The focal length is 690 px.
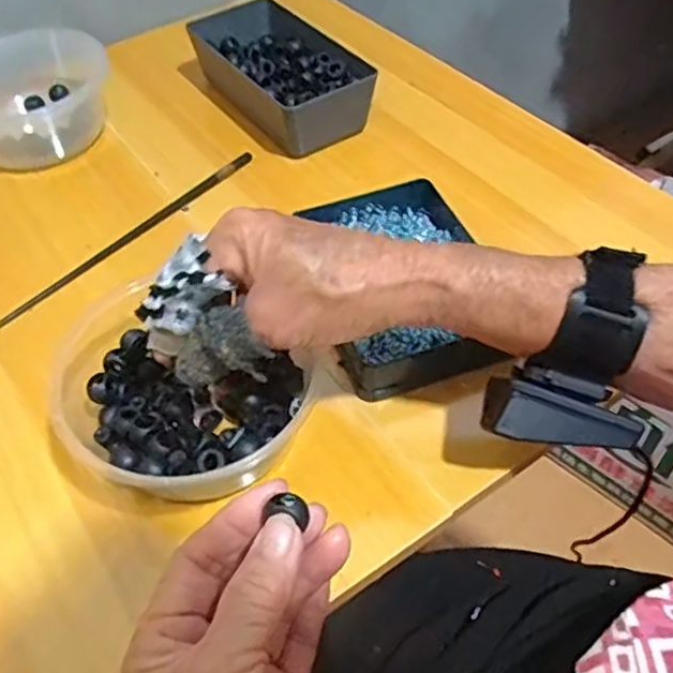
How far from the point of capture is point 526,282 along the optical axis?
308mm

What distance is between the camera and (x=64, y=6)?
0.709 m

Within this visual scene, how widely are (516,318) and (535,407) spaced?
4.7cm

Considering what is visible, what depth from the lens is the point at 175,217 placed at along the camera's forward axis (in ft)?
1.712

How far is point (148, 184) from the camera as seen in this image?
1.800 feet

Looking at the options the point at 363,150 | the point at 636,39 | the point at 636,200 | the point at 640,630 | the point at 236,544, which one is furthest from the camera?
the point at 636,39

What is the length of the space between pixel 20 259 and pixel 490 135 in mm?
386

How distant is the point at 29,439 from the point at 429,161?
360 millimetres

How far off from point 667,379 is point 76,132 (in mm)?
501

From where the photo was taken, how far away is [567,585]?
0.401 m

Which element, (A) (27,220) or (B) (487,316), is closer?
(B) (487,316)

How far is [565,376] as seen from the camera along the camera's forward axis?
0.330 meters

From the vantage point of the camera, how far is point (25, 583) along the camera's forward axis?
0.346 meters

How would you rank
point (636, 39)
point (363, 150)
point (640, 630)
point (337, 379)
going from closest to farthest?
point (640, 630) → point (337, 379) → point (363, 150) → point (636, 39)

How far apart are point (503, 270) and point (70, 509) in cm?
25.9

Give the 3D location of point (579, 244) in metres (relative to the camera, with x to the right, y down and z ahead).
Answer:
(0.172, -0.065, 0.495)

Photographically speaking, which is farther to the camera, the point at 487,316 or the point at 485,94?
the point at 485,94

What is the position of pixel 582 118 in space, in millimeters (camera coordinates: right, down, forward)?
(613, -545, 1737)

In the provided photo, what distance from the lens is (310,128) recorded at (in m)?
0.565

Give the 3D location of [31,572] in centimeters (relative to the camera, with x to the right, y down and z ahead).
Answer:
(-15.6, 12.1, 35.0)

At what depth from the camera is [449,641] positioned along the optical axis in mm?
387

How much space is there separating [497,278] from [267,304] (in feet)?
0.340
